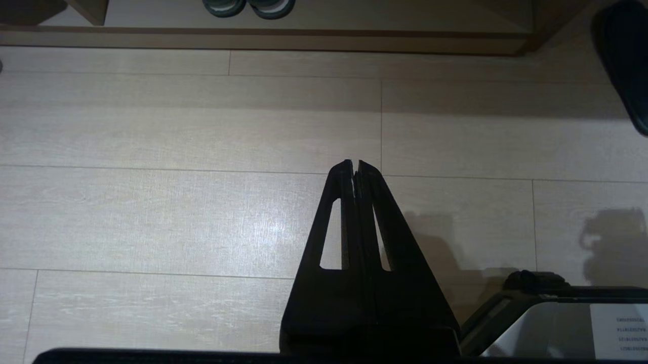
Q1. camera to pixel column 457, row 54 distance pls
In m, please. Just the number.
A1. 0.658

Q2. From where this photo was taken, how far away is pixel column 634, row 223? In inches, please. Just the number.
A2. 23.9

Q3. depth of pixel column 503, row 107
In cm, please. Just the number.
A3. 64.1

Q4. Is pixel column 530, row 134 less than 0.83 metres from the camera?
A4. yes

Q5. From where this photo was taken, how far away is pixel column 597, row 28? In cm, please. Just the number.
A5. 65.6

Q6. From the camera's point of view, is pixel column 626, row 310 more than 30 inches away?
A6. no

